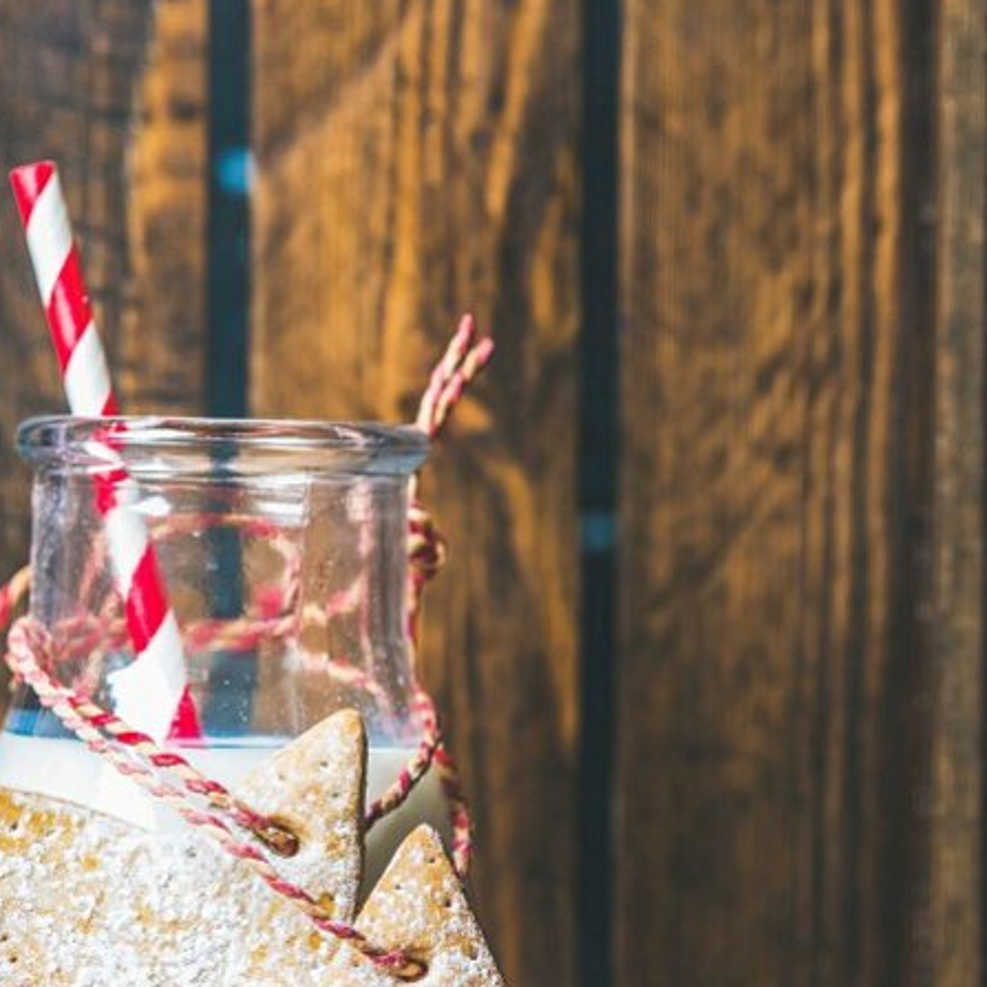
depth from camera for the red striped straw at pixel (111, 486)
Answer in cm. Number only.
51.7
